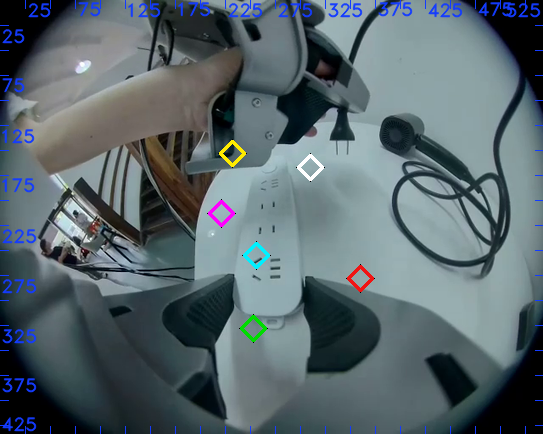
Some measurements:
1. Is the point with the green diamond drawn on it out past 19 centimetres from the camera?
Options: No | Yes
No
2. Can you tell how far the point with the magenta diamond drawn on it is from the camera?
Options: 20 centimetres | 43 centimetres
20 centimetres
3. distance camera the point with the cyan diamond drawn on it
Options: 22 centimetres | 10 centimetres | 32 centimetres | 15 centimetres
10 centimetres
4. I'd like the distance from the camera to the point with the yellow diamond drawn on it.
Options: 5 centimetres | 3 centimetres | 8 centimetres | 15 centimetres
8 centimetres
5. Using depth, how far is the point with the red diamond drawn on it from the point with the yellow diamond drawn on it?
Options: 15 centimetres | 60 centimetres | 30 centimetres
15 centimetres
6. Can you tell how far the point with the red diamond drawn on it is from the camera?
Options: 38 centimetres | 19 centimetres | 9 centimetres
9 centimetres
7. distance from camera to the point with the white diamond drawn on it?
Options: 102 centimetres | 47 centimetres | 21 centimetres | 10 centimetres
21 centimetres
